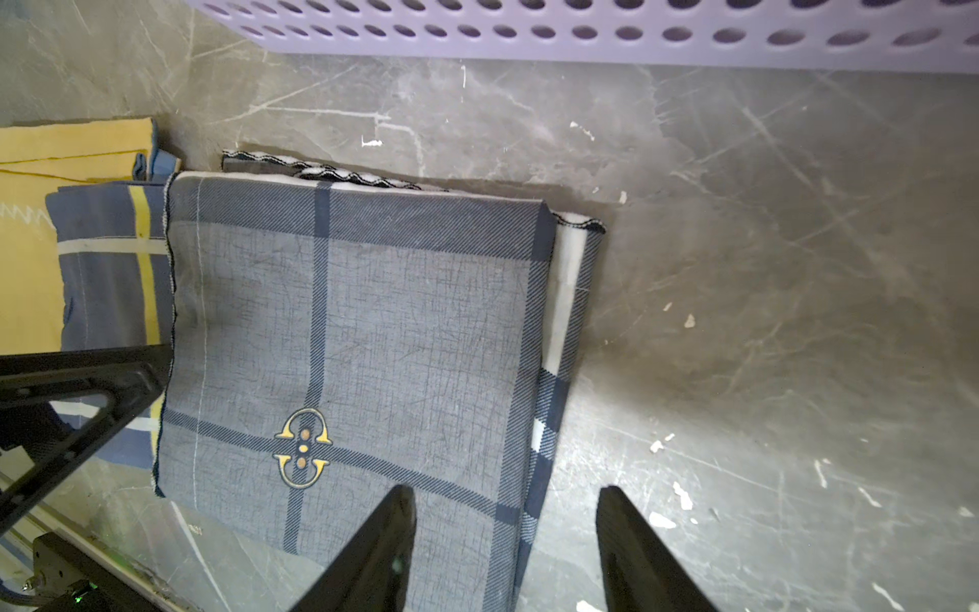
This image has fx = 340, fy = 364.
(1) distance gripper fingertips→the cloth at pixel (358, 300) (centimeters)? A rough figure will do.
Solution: roughly 11 cm
